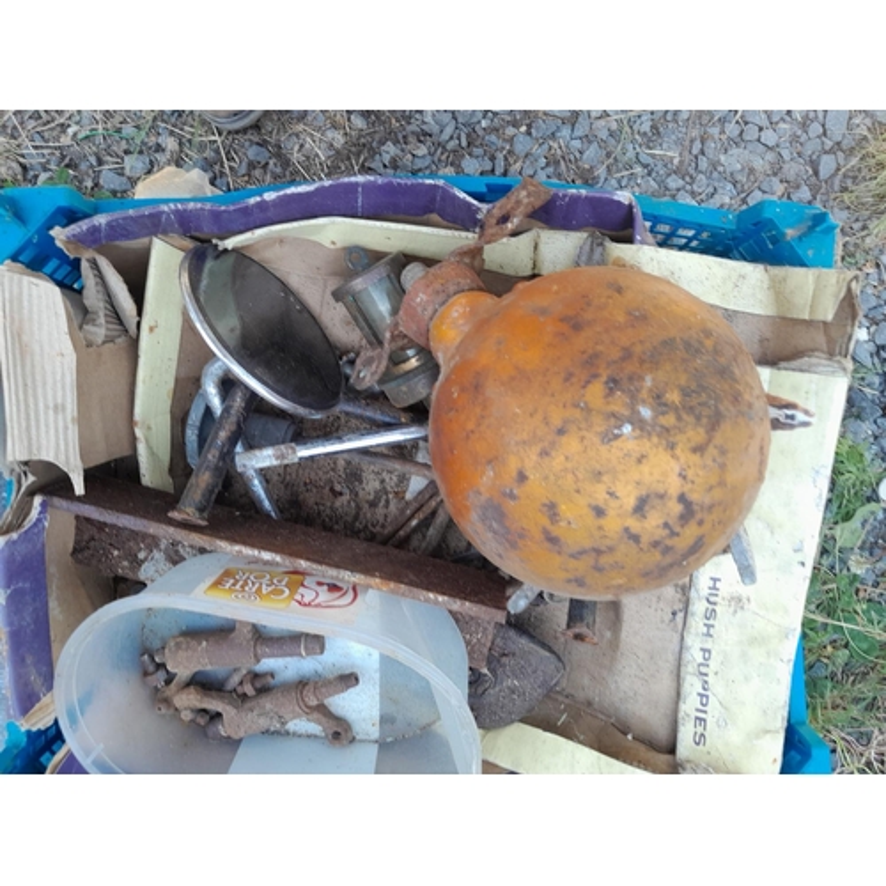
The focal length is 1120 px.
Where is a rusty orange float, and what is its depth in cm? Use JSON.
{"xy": [596, 431], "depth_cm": 41.4}
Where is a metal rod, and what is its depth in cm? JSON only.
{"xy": [326, 447], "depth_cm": 56.0}
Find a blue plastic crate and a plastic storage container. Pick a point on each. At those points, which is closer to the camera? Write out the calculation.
Blue plastic crate: pixel (713, 225), depth ≈ 59.0 cm
Plastic storage container: pixel (275, 601), depth ≈ 53.0 cm
Compare the depths: 53.0 < 59.0
Closer: plastic storage container
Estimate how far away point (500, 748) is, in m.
0.611
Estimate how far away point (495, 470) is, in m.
0.431
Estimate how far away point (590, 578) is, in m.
0.435
